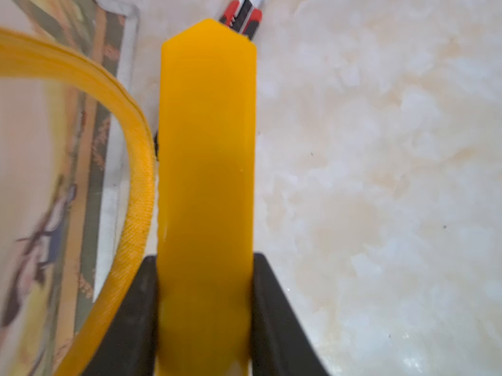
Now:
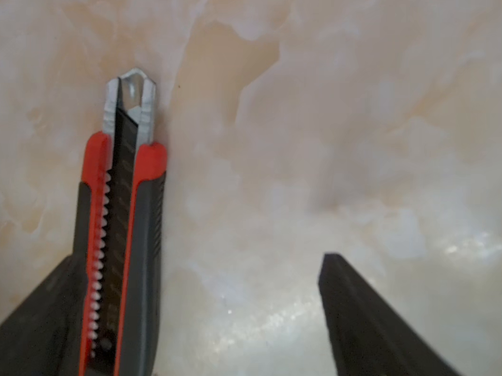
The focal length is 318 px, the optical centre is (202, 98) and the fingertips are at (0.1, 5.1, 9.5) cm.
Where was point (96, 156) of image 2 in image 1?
[231, 10]
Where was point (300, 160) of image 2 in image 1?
[316, 35]
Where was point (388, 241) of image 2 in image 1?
[345, 77]
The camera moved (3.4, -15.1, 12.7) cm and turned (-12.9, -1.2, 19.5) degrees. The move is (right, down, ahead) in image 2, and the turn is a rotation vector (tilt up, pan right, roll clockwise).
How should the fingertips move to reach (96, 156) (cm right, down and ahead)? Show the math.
In image 1: (231, 10)
Lens distortion: small
With the camera's turn undone = (231, 10) rotated by (12.9, 1.2, -19.5) degrees = (194, -79)
Shift in y = -79 - 156 = -235 px
Pixels from centre = -79 - 98 = -177 px
Depth = (focal length * move down - pixels from centre * move ahead) / shift = (318 * (-15.1) - (-177) * 12.7) / (-235) = (-4801.8 - (-2247.9)) / (-235) = -2553.9 / (-235) = 10.9 cm
Right of the camera = (x - centre x) * depth / focal length = (96 - 202) * 10.9 / 318 = -3.6 cm
Down from the camera = (y - centre y) * depth / focal length = (156 - 98) * 10.9 / 318 = 2.0 cm
Offset = (right, down, depth) - fingertips = (-3.6, 2.0, 10.9) - (0.1, 5.1, 9.5) = (-3.7, -3.1, 1.4) cm
Between the fingers? no
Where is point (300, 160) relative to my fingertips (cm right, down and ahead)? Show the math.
In image 1: (316, 35)
Lens distortion: small
With the camera's turn undone = (316, 35) rotated by (12.9, 1.2, -19.5) degrees = (291, -84)
Shift in y = -84 - 160 = -244 px
Pixels from centre = -84 - 98 = -182 px
Depth = (focal length * move down - pixels from centre * move ahead) / shift = (318 * (-15.1) - (-182) * 12.7) / (-244) = (-4801.8 - (-2311.4)) / (-244) = -2490.4 / (-244) = 10.2 cm
Right of the camera = (x - centre x) * depth / focal length = (300 - 202) * 10.2 / 318 = 3.1 cm
Down from the camera = (y - centre y) * depth / focal length = (160 - 98) * 10.2 / 318 = 2.0 cm
Offset = (right, down, depth) - fingertips = (3.1, 2.0, 10.2) - (0.1, 5.1, 9.5) = (3.0, -3.1, 0.7) cm
Between the fingers? no
